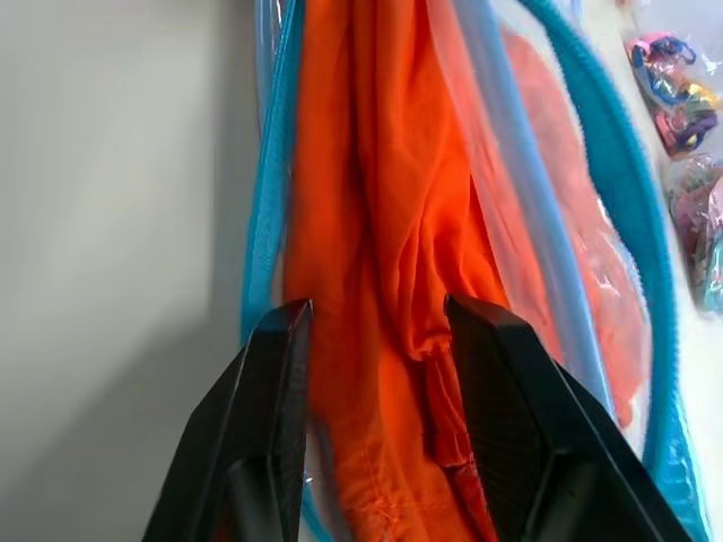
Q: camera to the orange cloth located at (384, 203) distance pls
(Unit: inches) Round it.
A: 4in
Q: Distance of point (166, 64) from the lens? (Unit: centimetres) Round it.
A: 12cm
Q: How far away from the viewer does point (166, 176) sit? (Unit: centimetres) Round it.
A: 11cm
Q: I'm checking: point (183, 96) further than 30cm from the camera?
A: no
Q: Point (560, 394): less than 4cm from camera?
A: no
